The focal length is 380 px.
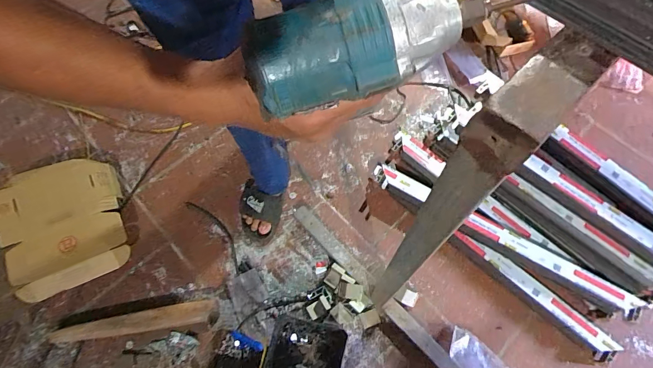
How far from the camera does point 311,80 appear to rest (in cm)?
20.8

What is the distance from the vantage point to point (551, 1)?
0.25 meters

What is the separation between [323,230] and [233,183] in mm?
310

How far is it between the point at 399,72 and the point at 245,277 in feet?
2.91

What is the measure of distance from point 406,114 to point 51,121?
1.18m

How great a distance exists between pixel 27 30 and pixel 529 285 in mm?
1055

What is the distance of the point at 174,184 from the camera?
1.13 m

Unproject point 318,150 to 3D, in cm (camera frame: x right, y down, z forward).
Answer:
(-2.3, -10.4, 118.2)

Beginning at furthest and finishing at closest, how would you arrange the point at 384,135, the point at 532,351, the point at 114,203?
the point at 384,135 → the point at 114,203 → the point at 532,351

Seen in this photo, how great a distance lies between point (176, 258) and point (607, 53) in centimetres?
102.3

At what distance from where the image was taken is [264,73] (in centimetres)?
20.3

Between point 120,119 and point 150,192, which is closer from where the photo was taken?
point 150,192

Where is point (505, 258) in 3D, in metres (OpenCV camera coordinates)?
(0.456, 0.189, 0.975)

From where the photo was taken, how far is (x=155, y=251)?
1.03 m

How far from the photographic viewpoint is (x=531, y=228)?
3.353 ft

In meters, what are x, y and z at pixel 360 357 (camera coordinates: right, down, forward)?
(0.083, 0.421, 0.928)

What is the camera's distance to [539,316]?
97.5cm

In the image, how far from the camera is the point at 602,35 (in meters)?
0.24

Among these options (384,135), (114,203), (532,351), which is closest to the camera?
(532,351)

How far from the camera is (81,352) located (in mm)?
928

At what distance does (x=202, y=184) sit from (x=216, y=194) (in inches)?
2.06

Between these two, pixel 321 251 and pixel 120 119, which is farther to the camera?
pixel 120 119
